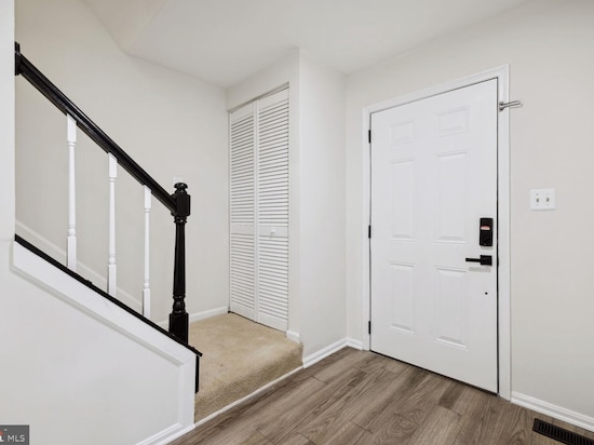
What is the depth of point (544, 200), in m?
1.737
